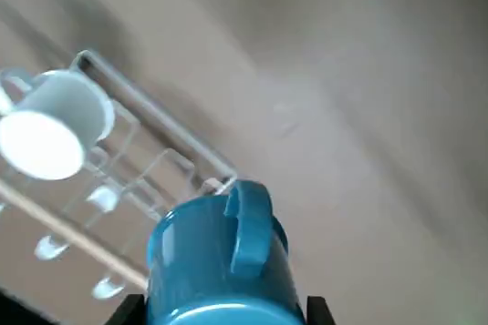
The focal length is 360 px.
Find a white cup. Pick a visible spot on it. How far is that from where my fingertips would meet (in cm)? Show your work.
Where the fingertips would meet: at (227, 308), depth ≈ 15.6 cm
White cup: at (46, 131), depth ≈ 28.0 cm
Forward = object depth − fingertip depth = 28.0 − 15.6 = 12.4 cm
Right of the fingertips ≈ -15.0 cm
Down from the fingertips ≈ -10.0 cm
Distance = √(forward² + right² + down²) = √(12.4² + (-15.0)² + (-10.0)²) = 21.9 cm
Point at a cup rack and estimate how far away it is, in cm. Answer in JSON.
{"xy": [209, 175], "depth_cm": 46.6}
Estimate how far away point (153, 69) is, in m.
0.401
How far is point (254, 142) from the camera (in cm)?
43.4
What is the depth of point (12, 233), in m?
0.577
